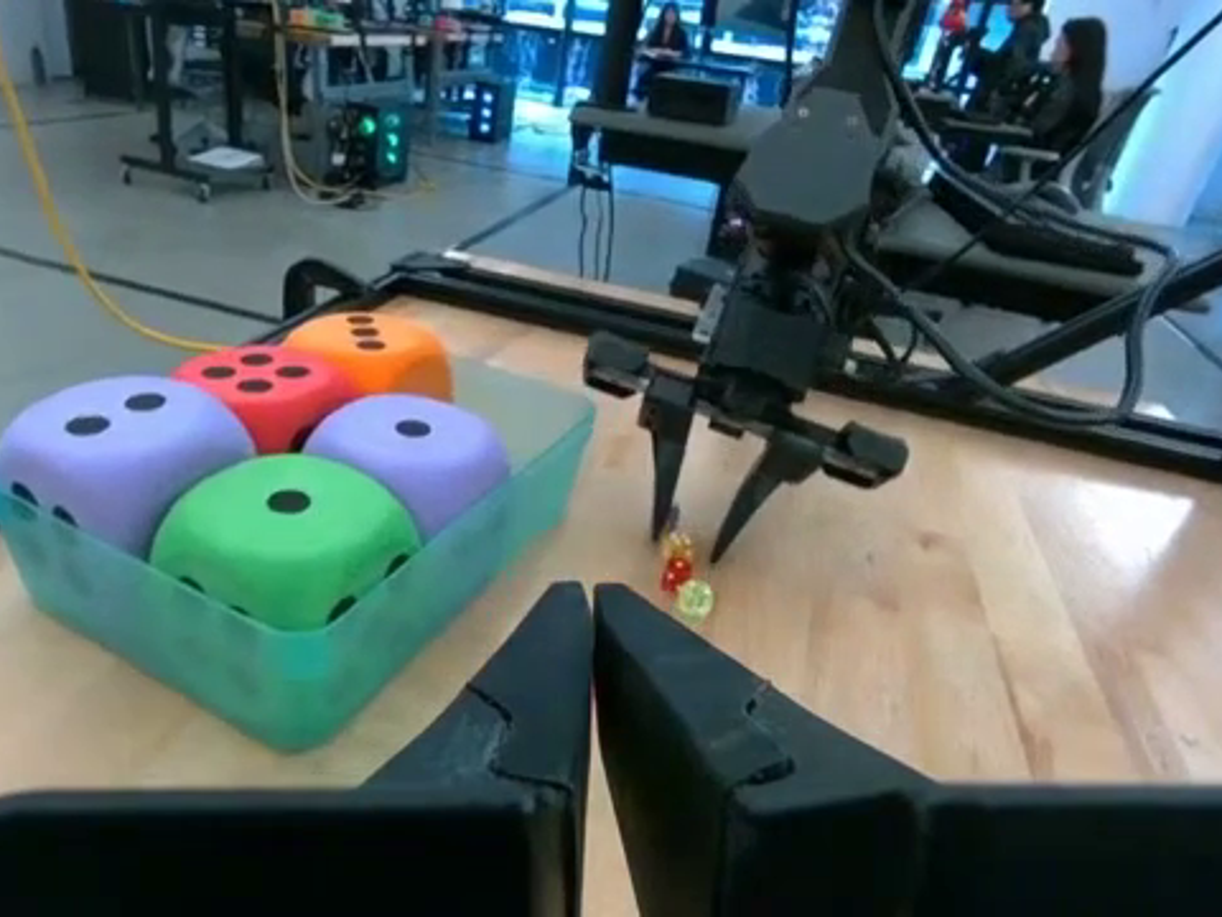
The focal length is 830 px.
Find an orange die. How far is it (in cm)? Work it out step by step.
Location: (380, 345)
Edge pixels: (293, 347), (445, 359)
Size in pixels = sqrt((445 - 293)**2 + (359 - 347)**2) = 152 px
Physical size ~ 8.4 cm
Distance from the camera = focal length * physical size / size in pixels = 830 * 8.4 / 152 = 45.9 cm
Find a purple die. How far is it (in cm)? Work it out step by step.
Location: (126, 436)
Edge pixels: (50, 513), (189, 385)
Size in pixels = sqrt((189 - 50)**2 + (513 - 385)**2) = 189 px
Physical size ~ 7.7 cm
Distance from the camera = focal length * physical size / size in pixels = 830 * 7.7 / 189 = 33.8 cm
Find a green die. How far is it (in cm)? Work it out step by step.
Location: (288, 533)
Edge pixels: (194, 488), (378, 581)
Size in pixels = sqrt((378 - 194)**2 + (581 - 488)**2) = 206 px
Physical size ~ 7.8 cm
Distance from the camera = focal length * physical size / size in pixels = 830 * 7.8 / 206 = 31.4 cm
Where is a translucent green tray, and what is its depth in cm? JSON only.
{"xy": [288, 683], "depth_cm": 29.2}
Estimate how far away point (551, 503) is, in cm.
44.7
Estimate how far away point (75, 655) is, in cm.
34.1
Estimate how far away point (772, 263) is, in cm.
43.9
